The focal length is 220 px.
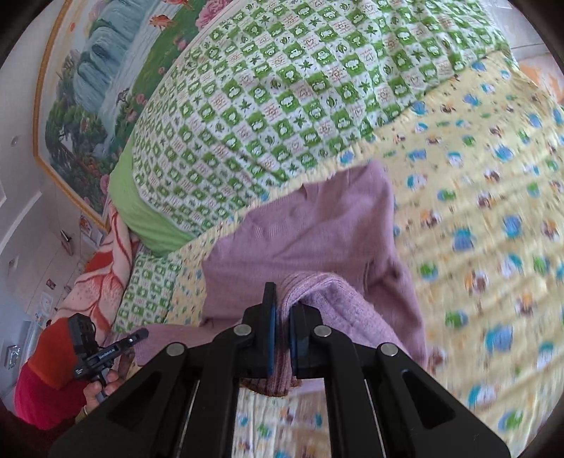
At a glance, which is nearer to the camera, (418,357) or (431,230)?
(418,357)

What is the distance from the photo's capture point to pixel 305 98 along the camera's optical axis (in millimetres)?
372

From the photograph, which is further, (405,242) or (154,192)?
(154,192)

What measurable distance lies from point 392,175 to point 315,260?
7.55 inches

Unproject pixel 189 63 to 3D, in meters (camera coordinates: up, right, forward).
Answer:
(0.454, -0.240, 0.407)

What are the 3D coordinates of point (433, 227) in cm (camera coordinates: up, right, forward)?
(0.7, 20.7, 23.7)

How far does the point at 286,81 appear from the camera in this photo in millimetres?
349

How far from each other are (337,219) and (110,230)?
0.90 metres

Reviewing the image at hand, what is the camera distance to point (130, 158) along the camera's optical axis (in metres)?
0.60

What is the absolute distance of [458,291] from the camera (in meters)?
0.17

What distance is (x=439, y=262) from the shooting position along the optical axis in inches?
8.29

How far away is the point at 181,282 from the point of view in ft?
2.17

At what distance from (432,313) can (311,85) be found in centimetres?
42.5

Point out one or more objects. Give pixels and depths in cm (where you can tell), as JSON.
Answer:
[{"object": "sweater", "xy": [300, 240], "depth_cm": 39.1}, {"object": "framed painting", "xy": [92, 88]}, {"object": "red patterned blanket", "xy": [94, 282]}]

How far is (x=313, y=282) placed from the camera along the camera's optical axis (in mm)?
106

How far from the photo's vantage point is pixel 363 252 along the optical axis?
0.944 feet

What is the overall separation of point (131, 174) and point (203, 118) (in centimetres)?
37.6

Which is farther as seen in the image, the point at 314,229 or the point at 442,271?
the point at 314,229
